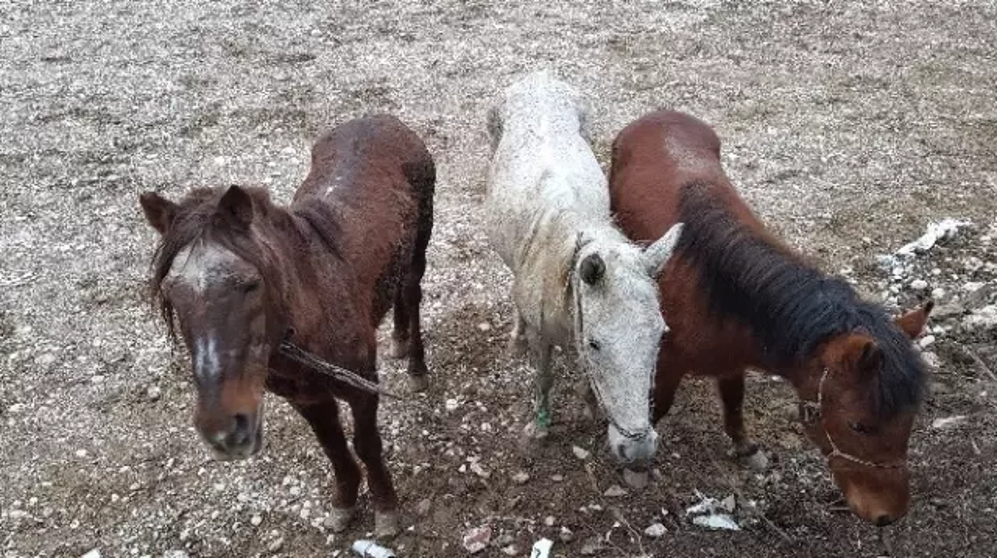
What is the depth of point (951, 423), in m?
4.820
